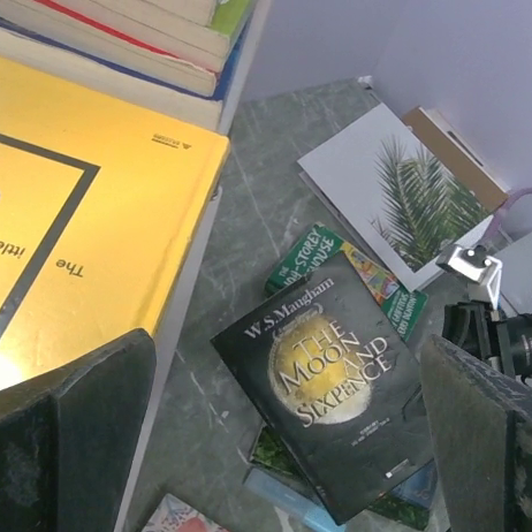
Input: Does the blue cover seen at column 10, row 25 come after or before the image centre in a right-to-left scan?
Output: after
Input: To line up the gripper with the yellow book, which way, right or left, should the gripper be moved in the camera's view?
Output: left
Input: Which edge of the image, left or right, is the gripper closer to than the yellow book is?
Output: right
